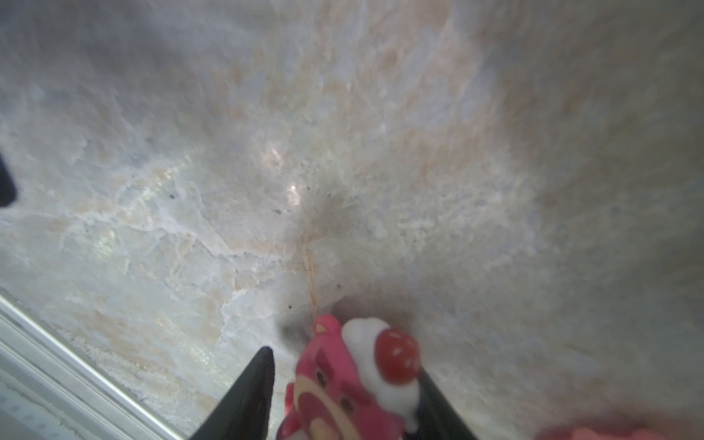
how far apart pixel (241, 279) and the pink bear at pixel (343, 389)
A rough figure will do. Answer in a sentence. The actual distance between pixel (241, 279) and the pink bear at pixel (343, 389) is close to 50 millimeters.
What's the as-the-crow-flies distance from pixel (356, 112) to pixel (176, 200)? A rough figure will do. Answer in a sentence. The actual distance between pixel (356, 112) and pixel (176, 200) is close to 65 millimeters.
I want the one farther from the camera, the pink bear at pixel (343, 389) or pixel (209, 411). Answer in a sentence. Comparing the pink bear at pixel (343, 389) with pixel (209, 411), the object at greater depth is pixel (209, 411).
